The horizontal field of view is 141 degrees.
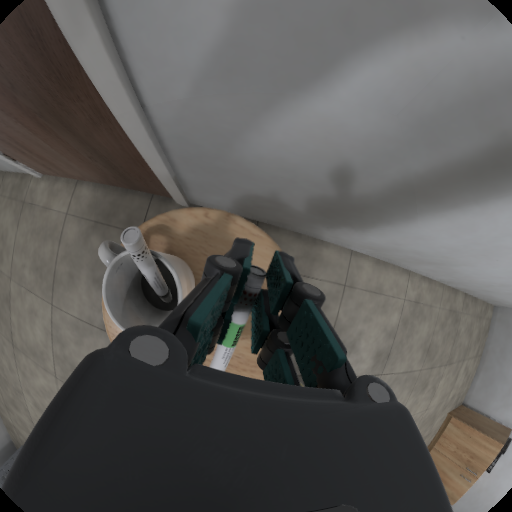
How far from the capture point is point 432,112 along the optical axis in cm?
10.7

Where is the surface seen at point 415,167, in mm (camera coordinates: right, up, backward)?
(203, 113, -194)

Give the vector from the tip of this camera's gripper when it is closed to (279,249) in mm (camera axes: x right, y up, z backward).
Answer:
(34, 30, -148)

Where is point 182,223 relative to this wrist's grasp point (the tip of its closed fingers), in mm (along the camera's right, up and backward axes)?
(-93, 63, -129)

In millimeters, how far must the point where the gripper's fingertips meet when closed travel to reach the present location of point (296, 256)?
638

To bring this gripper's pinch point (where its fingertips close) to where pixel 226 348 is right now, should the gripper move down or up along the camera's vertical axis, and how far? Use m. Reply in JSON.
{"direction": "down", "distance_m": 0.052}

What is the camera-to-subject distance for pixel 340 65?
0.107 meters

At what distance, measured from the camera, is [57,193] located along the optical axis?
0.594 metres

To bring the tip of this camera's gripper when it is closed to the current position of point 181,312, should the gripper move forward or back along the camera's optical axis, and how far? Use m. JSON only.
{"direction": "back", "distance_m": 0.074}

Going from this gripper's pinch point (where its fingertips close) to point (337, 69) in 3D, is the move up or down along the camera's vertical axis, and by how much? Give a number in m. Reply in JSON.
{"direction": "up", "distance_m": 0.174}

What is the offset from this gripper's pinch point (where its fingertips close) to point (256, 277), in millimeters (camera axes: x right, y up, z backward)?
(3, 8, -5)

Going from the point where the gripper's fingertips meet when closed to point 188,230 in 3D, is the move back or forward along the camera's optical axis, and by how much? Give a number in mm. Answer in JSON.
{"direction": "forward", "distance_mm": 130}

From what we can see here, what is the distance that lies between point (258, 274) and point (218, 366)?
0.096 meters

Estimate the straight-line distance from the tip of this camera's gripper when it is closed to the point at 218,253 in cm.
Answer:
14.6

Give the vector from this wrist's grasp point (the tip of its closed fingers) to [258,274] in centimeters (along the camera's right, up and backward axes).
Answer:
(0.4, 1.0, -0.5)

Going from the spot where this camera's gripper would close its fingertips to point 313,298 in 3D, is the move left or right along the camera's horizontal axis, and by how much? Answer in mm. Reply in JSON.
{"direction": "right", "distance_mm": 27}

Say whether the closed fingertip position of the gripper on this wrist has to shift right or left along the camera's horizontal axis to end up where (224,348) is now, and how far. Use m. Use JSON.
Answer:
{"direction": "left", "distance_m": 0.023}

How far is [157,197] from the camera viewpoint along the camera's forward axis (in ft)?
2.214
